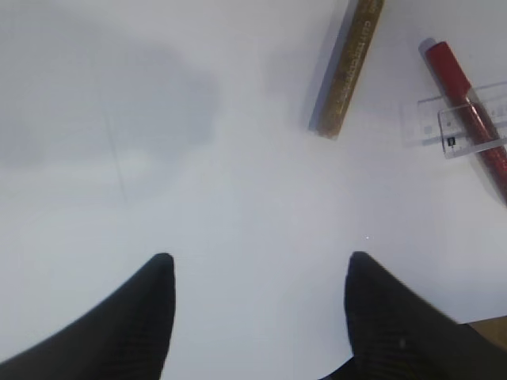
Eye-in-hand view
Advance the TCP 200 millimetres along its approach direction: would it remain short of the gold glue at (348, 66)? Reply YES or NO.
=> NO
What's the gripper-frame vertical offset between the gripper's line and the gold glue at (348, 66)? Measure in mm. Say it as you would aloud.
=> Fifty-two millimetres up
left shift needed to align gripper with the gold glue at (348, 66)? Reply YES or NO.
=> NO
